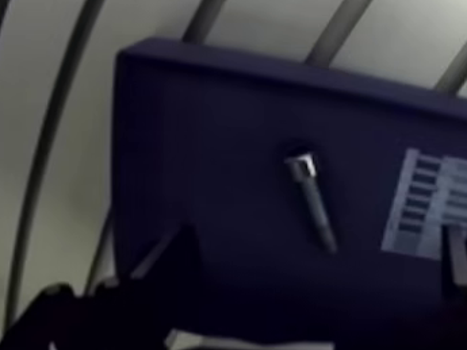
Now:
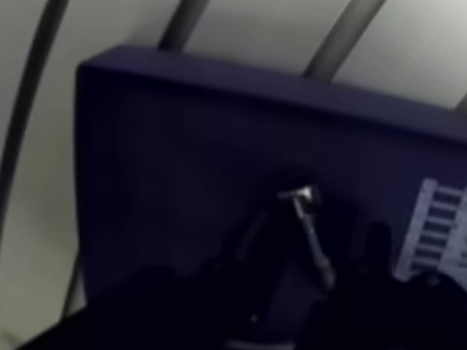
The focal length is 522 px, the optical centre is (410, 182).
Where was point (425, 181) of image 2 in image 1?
[408, 150]
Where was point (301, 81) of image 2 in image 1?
[302, 66]
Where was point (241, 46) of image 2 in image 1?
[254, 38]
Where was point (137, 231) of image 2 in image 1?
[162, 198]
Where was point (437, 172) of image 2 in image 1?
[418, 141]
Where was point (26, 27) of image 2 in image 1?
[65, 23]
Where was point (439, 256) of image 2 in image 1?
[423, 217]
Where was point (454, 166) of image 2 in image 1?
[433, 137]
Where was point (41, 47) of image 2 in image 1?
[78, 41]
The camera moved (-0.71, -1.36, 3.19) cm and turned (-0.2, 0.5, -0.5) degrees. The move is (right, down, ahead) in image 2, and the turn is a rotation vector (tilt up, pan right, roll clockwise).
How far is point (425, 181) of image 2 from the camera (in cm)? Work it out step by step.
In image 1: (408, 150)
Lens distortion: small
Corrected for the turn = (408, 150) rotated by (0.2, -0.5, 0.5) degrees = (404, 148)
Shift in y = 148 − 181 = -33 px
Pixels from centre = 148 − 182 = -34 px
Depth = (focal length × move down − pixels from centre × move ahead) / shift = (522 × (-1.36) − (-34) × 3.19) / (-33) = (-709.92 − (-108.46)) / (-33) = -601.46 / (-33) = 18.2 cm
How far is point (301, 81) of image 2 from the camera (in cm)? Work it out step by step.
In image 1: (302, 66)
Lens distortion: too large to triangulate
Estimated depth ≈ 15.9 cm
